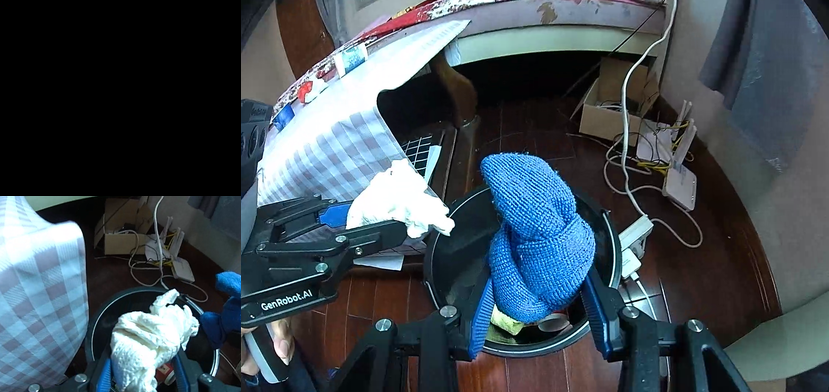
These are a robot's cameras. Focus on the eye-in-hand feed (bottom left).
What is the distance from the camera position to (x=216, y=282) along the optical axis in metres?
0.12

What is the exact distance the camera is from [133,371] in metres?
0.09

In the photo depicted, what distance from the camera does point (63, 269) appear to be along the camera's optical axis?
0.11 meters

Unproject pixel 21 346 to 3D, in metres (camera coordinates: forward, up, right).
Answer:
(0.126, -0.046, -0.095)

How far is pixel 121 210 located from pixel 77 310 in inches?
33.44

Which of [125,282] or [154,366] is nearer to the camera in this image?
[154,366]

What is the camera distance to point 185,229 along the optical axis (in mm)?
767

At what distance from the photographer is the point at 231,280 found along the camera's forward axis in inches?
4.72

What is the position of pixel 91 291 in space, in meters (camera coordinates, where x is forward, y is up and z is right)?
(0.631, 0.011, -0.114)

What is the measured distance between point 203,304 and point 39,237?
0.67 m

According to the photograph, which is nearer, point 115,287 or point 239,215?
point 239,215

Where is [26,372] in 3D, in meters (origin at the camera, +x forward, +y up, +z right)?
(0.160, -0.094, -0.122)

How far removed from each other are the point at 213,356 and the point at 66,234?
0.924 feet

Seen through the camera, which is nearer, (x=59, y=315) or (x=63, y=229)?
(x=63, y=229)

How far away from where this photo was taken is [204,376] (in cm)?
6.6

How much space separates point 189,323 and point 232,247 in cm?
70.1

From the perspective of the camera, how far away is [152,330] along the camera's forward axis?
97 millimetres

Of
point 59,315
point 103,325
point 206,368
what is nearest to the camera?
point 59,315

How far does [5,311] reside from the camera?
3.62 inches

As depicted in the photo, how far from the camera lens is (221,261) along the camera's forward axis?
0.66m

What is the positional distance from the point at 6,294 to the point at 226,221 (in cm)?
58.5

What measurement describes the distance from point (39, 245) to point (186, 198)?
82.9 centimetres

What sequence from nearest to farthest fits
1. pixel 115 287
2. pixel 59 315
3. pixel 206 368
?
1. pixel 59 315
2. pixel 206 368
3. pixel 115 287
